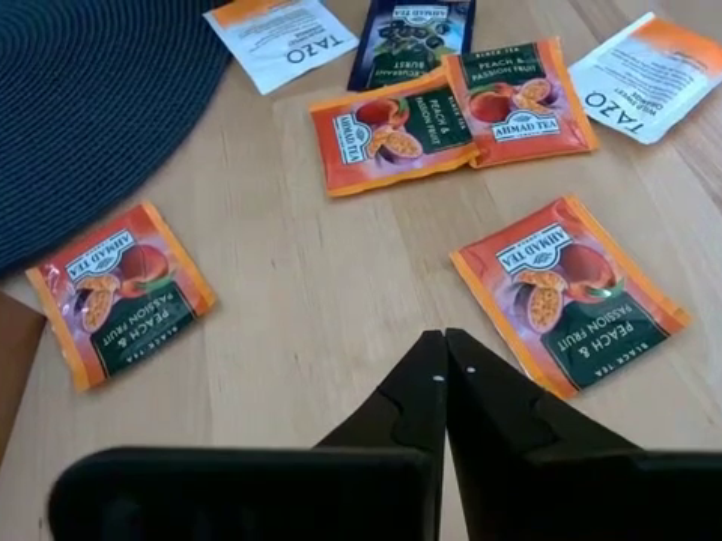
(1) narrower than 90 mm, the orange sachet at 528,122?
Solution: Yes
